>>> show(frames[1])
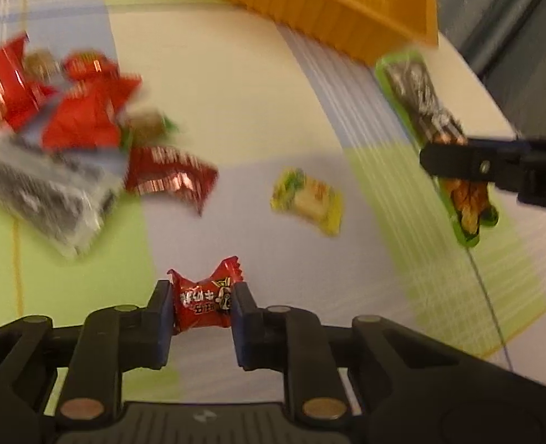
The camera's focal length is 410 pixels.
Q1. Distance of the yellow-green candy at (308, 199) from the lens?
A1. roughly 24.9 centimeters

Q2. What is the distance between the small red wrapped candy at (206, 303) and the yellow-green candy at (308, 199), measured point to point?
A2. roughly 11.7 centimeters

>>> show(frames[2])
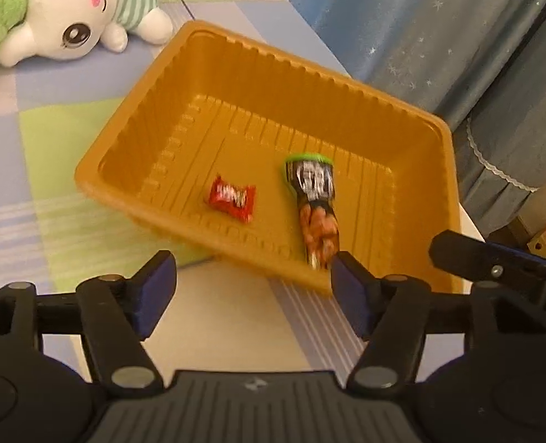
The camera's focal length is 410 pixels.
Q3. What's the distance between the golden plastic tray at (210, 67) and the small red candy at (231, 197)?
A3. roughly 13.9 centimeters

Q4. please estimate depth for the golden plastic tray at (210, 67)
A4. roughly 36.7 centimeters

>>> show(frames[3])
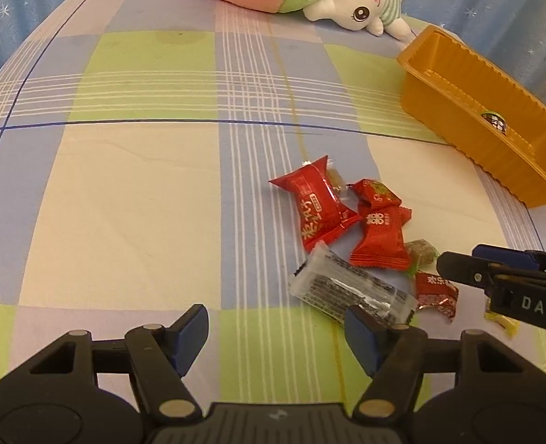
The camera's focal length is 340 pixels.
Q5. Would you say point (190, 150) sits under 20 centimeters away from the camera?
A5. nope

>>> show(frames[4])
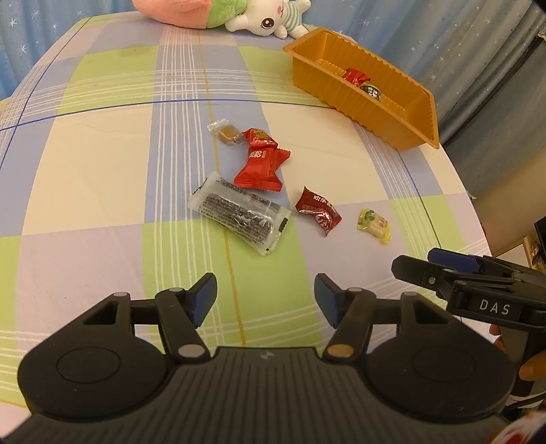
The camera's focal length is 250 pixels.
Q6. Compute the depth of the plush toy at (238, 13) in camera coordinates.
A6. roughly 39.0 centimeters

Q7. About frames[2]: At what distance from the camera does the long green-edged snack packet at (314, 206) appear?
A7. roughly 32.8 centimeters

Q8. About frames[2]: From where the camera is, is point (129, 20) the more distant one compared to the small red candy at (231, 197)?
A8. yep

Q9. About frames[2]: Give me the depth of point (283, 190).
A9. roughly 35.8 centimeters

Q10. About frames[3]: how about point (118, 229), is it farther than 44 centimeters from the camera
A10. nope

